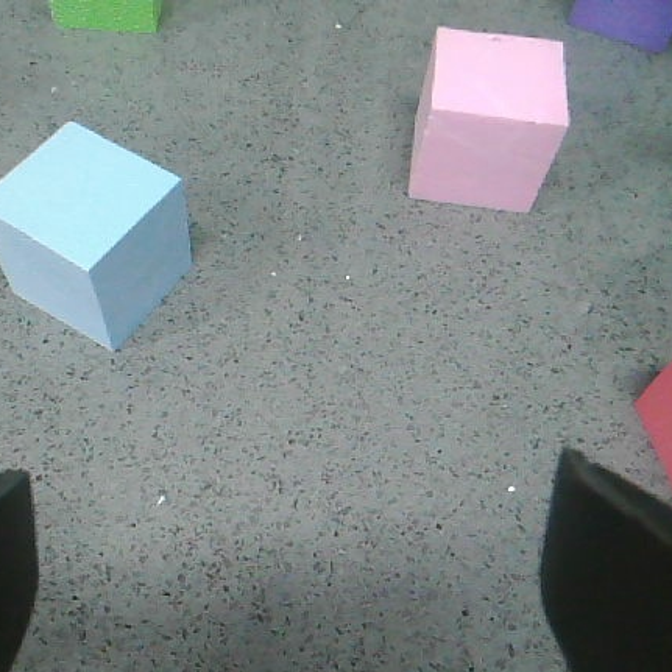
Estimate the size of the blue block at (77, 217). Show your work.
Actual size ≈ 8.3 cm
Opposite edges: (18, 165), (165, 296)
Size in pixels = √((165 − 18)² + (296 − 165)²) = 197 px
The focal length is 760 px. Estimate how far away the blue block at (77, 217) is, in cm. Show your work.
Distance = focal length × actual size ÷ size in pixels = 760 × 8.3 ÷ 197 = 32.0 cm
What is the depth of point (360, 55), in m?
0.457
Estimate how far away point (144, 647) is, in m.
0.277
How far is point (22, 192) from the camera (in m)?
0.309
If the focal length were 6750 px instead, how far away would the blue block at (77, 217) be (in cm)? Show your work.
Distance = focal length × actual size ÷ size in pixels = 6750 × 8.3 ÷ 197 = 284.4 cm
